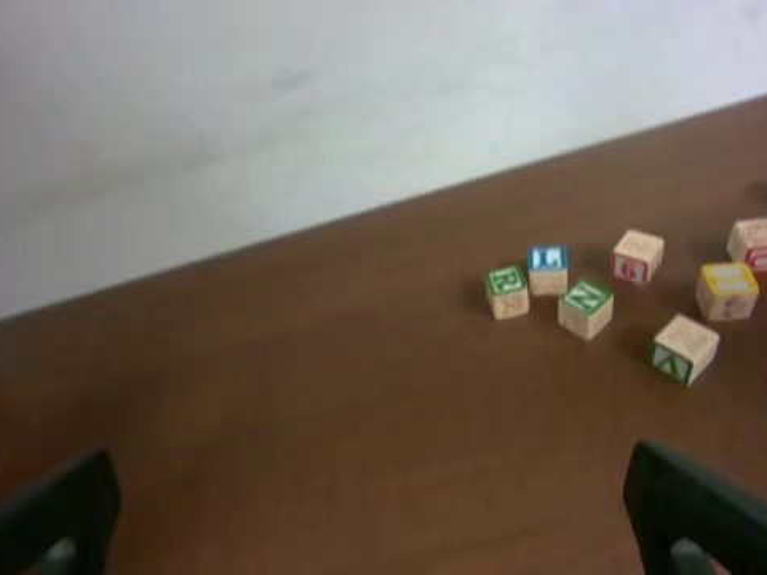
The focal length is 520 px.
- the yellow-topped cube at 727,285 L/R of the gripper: Right
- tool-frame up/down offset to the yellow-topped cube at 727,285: Down 9.2 cm
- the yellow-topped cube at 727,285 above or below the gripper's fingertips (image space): Above
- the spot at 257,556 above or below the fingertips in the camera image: Below
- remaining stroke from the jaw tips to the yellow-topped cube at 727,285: 27.1 cm
